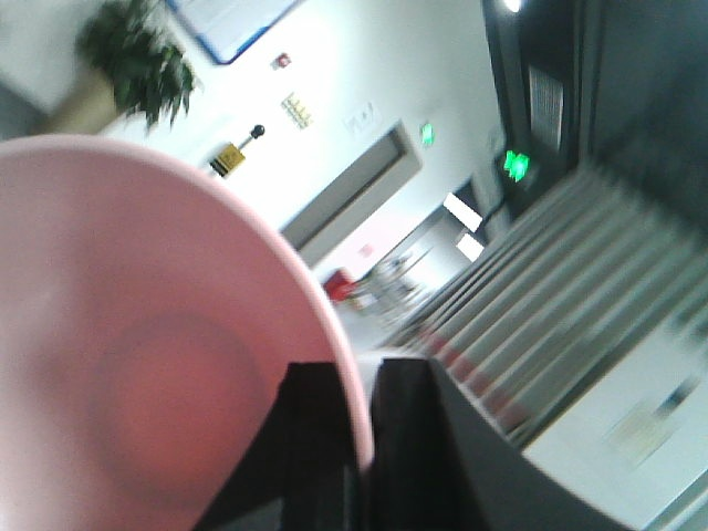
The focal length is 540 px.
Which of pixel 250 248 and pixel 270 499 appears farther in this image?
pixel 250 248

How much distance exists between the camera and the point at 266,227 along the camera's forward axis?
0.342 feet

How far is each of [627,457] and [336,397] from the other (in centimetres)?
258.9

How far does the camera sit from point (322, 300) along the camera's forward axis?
4.00 inches

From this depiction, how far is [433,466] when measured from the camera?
0.083m

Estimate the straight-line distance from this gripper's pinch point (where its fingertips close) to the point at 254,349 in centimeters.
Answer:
4.7

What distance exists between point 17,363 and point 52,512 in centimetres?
4.2

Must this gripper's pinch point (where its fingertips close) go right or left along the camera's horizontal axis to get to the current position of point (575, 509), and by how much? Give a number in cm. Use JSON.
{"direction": "right", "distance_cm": 2.5}

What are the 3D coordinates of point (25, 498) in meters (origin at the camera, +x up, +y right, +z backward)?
(-0.066, -0.087, -0.147)

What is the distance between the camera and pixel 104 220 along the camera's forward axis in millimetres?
135

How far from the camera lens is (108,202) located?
0.425ft

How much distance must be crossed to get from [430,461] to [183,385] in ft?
0.309

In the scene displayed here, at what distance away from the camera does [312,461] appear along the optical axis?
0.080 metres

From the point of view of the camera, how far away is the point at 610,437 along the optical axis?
2.326m

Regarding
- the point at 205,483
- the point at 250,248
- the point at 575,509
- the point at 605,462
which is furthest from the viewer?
the point at 605,462

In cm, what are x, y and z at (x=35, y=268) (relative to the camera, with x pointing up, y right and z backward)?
(-0.4, -8.1, -14.2)

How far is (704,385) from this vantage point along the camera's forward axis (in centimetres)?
231.0

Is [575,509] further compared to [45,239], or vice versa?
[45,239]

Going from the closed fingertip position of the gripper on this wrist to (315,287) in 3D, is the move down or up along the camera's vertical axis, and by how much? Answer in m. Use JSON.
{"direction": "up", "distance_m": 0.025}

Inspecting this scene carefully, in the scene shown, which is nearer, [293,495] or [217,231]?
[293,495]

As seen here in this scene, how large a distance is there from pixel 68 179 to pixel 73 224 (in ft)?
0.054

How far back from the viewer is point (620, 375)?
244.7cm

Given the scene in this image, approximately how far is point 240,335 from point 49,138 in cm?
6.9

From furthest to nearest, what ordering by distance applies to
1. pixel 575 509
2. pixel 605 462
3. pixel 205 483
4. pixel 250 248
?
pixel 605 462 > pixel 205 483 > pixel 250 248 > pixel 575 509

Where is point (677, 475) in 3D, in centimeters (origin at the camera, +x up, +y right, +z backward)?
(-89.0, 130.3, -218.9)

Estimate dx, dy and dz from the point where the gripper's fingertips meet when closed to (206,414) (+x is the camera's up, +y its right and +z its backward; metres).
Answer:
(-0.013, -0.044, -0.037)
